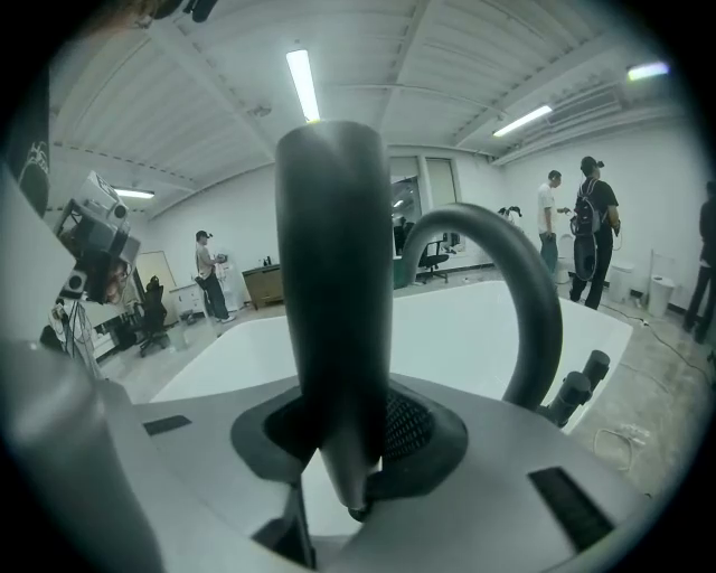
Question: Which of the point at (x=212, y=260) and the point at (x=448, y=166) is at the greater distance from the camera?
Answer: The point at (x=448, y=166)

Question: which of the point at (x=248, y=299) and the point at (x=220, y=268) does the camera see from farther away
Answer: The point at (x=248, y=299)

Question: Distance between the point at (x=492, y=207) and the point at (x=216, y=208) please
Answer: ~5.85 m

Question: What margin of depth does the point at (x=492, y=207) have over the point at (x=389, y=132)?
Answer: ~0.69 m

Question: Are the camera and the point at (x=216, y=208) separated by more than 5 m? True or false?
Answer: False

